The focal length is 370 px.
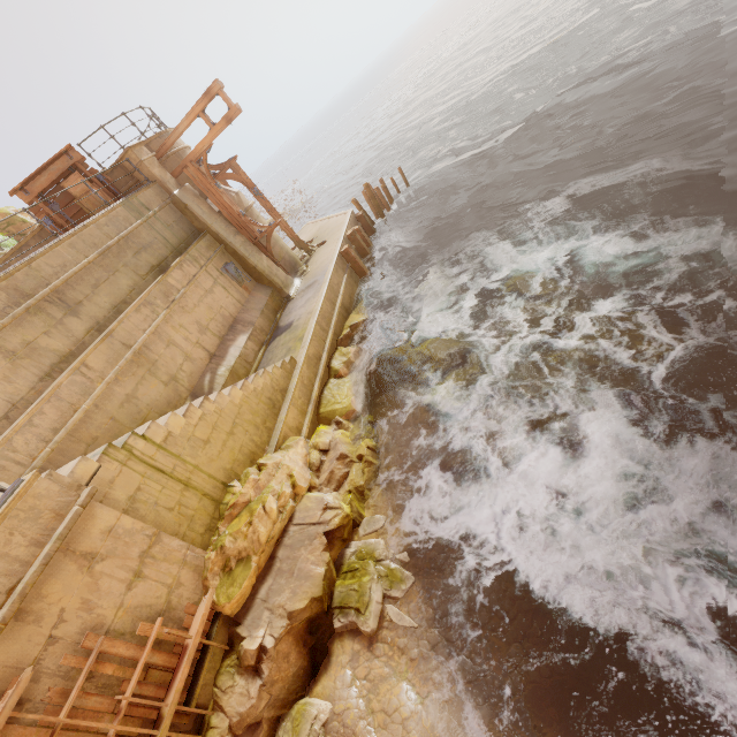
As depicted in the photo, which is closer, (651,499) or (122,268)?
(651,499)

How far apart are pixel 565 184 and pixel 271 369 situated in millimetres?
11783

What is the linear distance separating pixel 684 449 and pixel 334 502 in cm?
584

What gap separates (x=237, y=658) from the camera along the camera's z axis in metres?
5.71

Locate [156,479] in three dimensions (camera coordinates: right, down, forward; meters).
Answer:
(-3.54, 1.85, 6.15)

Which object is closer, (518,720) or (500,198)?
(518,720)

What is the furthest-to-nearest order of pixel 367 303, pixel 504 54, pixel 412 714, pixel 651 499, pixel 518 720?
pixel 504 54
pixel 367 303
pixel 651 499
pixel 412 714
pixel 518 720

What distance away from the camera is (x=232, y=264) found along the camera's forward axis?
1341 centimetres

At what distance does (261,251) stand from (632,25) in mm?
22049

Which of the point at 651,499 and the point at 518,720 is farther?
the point at 651,499

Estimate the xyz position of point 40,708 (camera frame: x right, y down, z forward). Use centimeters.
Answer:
(-368, 383, 414)

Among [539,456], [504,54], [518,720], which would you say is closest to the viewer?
[518,720]

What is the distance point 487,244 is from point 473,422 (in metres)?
8.21

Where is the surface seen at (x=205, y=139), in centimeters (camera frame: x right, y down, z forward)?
(-555, -778, 1255)

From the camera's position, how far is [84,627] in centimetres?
470

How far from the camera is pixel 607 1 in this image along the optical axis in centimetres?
2422

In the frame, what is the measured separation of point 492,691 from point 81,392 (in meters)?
9.35

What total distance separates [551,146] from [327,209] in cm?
2437

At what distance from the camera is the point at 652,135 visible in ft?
38.1

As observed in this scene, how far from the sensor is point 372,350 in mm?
12945

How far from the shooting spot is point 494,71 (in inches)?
1212

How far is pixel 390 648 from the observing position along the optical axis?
5605 millimetres

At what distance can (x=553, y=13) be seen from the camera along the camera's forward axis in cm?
3186
